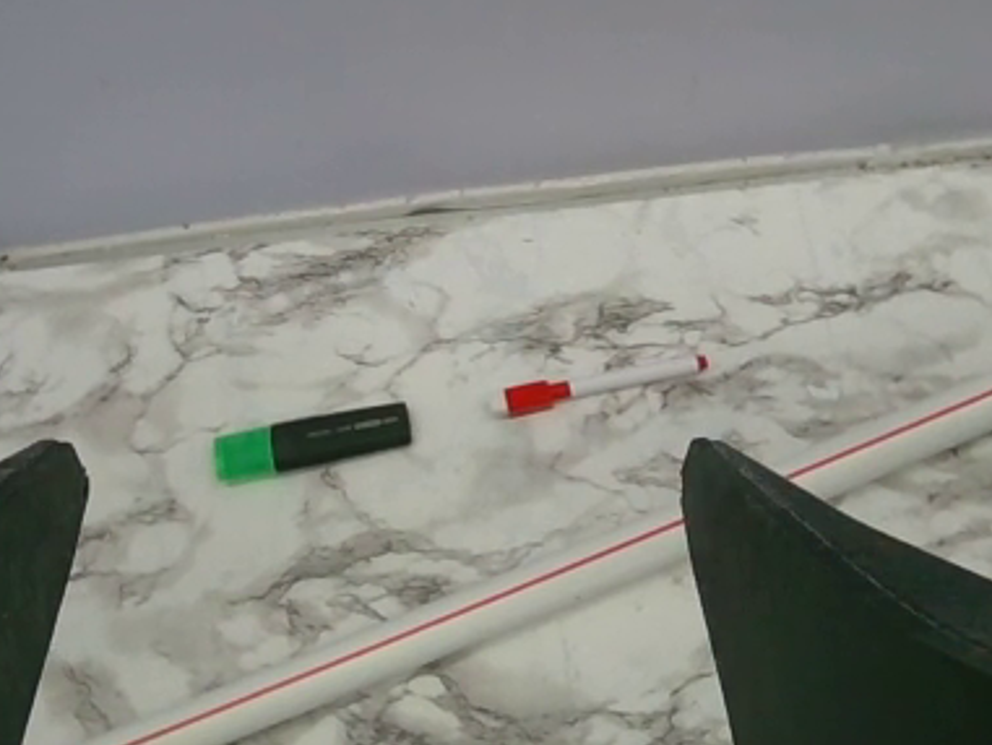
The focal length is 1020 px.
What lateral correction lines the TCP up with the red marker at <542, 394>?
A: left 6.6cm B: right 6.6cm
=> B
From this vantage point, how far off is the white pipe at <977, 407>?
A: 48.6cm B: 27.9cm C: 16.0cm
=> A
Does the TCP fall short of the red marker at <542, 394> after 53cm along its heading?
A: Yes B: No
=> B
Need to know: does aligning with the white pipe at <977, 407> require a leftward move of the jaws?
A: No B: Yes
=> A
